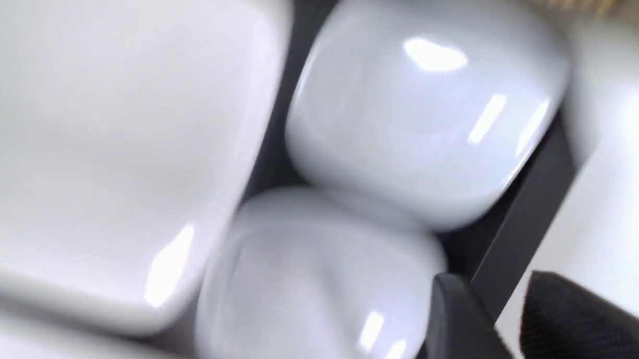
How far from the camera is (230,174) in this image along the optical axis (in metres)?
0.256

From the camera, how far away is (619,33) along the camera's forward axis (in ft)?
0.914

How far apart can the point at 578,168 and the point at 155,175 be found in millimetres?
237

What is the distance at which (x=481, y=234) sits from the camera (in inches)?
10.30

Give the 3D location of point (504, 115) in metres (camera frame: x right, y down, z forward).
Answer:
(0.099, -0.034, 0.251)

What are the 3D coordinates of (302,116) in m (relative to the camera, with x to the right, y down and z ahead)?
(-0.009, -0.034, 0.250)

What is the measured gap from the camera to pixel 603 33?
0.277 metres

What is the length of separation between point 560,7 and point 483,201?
12.1cm

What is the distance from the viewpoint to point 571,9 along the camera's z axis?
0.885 ft

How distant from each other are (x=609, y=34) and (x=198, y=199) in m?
0.258

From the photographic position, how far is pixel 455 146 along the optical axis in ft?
0.843

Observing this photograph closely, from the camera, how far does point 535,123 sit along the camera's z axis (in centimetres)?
25.4

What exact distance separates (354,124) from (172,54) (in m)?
0.104

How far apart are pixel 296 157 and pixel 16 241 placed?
0.553 ft

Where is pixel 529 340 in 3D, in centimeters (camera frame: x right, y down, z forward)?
(4.9, 3.8, 11.0)

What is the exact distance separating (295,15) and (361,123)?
6.8 centimetres

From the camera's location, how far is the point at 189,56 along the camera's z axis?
254 millimetres

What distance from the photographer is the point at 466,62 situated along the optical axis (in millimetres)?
248
